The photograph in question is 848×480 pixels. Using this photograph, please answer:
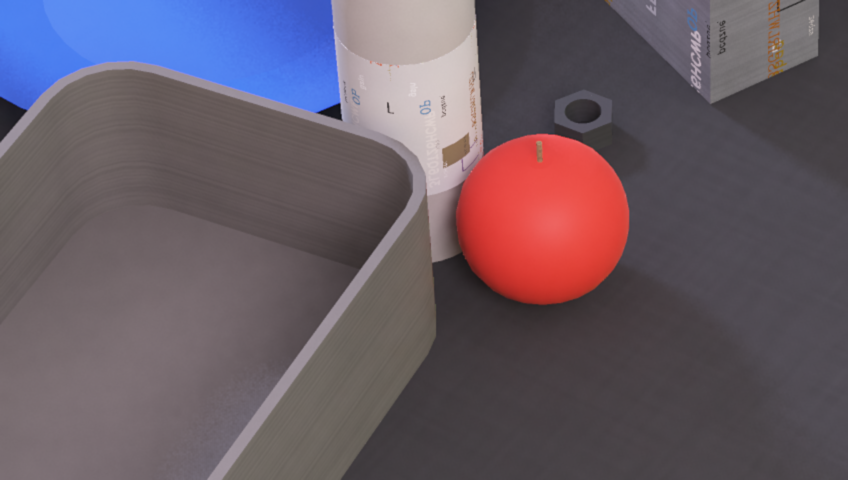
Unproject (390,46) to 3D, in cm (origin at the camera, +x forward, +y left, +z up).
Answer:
(157.1, 1.4, 8.0)

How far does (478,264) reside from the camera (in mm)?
1608

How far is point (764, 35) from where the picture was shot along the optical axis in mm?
1712

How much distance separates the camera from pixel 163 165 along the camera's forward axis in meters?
1.67

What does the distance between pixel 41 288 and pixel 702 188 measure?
0.969 ft

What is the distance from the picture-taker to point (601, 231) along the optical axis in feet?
5.23

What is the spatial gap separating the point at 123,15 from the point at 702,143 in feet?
0.94

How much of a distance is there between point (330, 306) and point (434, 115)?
0.10 meters

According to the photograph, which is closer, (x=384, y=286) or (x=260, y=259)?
(x=384, y=286)

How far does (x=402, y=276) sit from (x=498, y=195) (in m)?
0.06

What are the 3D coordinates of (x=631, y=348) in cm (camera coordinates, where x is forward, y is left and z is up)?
(161.2, -8.8, -4.6)

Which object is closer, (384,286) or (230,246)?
(384,286)

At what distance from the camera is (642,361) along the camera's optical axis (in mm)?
1606

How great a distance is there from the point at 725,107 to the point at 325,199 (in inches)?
8.04

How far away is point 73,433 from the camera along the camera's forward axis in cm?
158.9

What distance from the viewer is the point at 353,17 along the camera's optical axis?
1569mm

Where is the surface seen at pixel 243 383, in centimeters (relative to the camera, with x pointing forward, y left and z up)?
(160.5, 7.6, -6.1)

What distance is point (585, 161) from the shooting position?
1604 millimetres

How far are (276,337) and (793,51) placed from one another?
0.28 meters

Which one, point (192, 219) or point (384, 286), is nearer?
point (384, 286)

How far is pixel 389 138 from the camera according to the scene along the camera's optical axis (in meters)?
1.59
